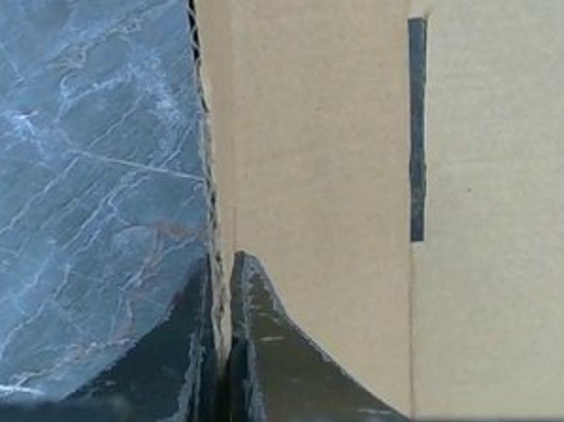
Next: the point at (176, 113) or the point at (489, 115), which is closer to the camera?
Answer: the point at (489, 115)
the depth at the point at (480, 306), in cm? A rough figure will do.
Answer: 20 centimetres
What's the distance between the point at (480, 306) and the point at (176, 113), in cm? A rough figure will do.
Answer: 12 centimetres
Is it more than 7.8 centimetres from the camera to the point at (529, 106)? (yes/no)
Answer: yes
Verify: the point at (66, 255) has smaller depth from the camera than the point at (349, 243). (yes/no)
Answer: no
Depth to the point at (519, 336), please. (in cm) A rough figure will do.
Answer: 21 centimetres
